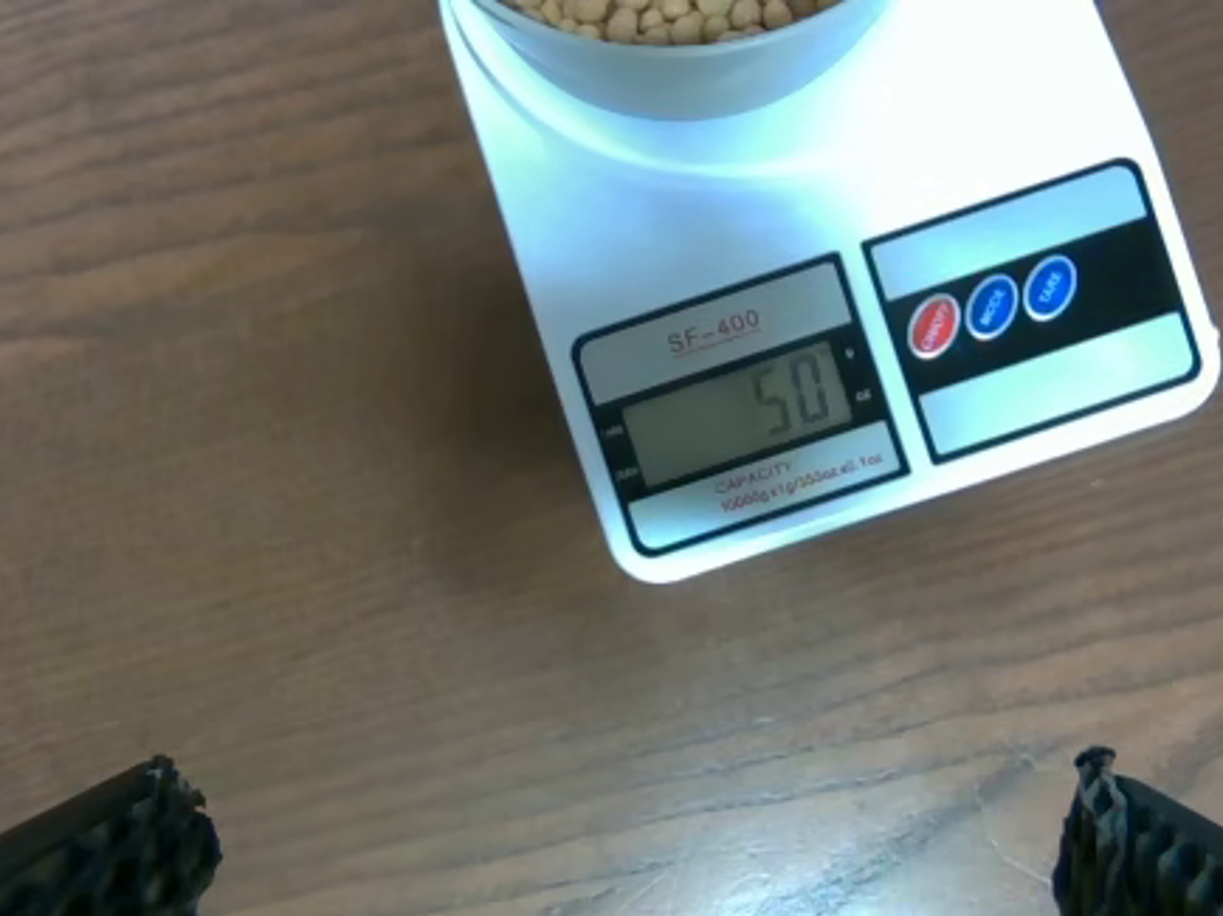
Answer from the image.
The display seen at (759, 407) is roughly 2 cm across.
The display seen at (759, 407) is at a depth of 22 cm.
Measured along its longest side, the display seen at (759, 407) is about 5 cm.
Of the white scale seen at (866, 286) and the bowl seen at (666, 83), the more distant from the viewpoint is the white scale.
